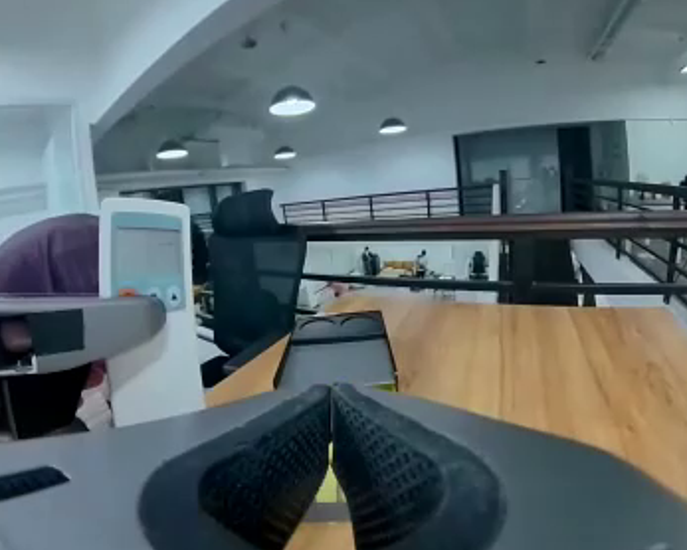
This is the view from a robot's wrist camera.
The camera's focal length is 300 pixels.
As seen in the photo, which lies farther from the camera: the spot at pixel column 187, row 113 or the spot at pixel column 583, row 309? Answer: the spot at pixel column 187, row 113
From the camera's point of view, how much farther is the spot at pixel column 495, row 86 than the spot at pixel column 414, row 349? (Unit: m) Answer: roughly 3.73 meters
Give the depth of the spot at pixel column 200, row 129 relative to the camera. (Unit: m) Answer: roughly 4.69 meters
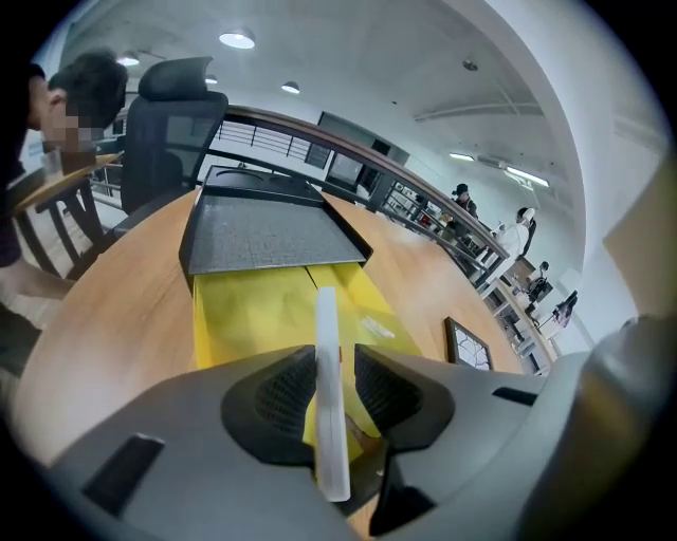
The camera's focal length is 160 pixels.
As seen in the photo, which lies farther from the camera: the spot at pixel column 246, row 229 or the spot at pixel column 386, row 175? Answer: the spot at pixel column 386, row 175
Give the depth of the spot at pixel column 470, row 293 relative to the camera. (Unit: m) Answer: roughly 0.50 meters
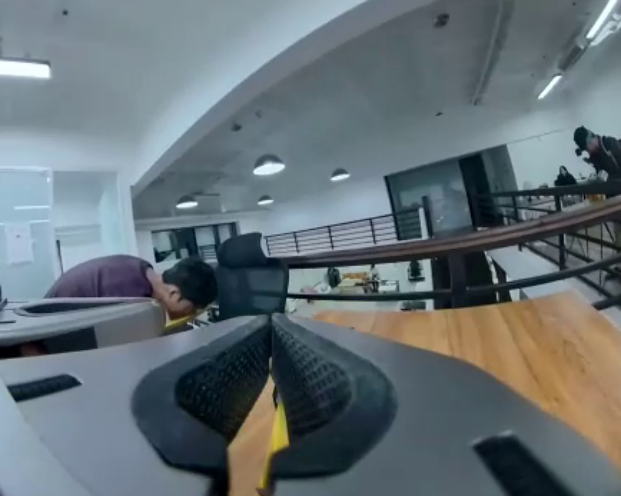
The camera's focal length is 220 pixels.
As seen in the photo, which lies farther from the camera: the spot at pixel column 314, row 47 or the spot at pixel column 415, row 152? Answer: the spot at pixel column 415, row 152
Give the depth of the spot at pixel column 266, row 50 relative to the camera. (Unit: m) Answer: roughly 0.97 meters
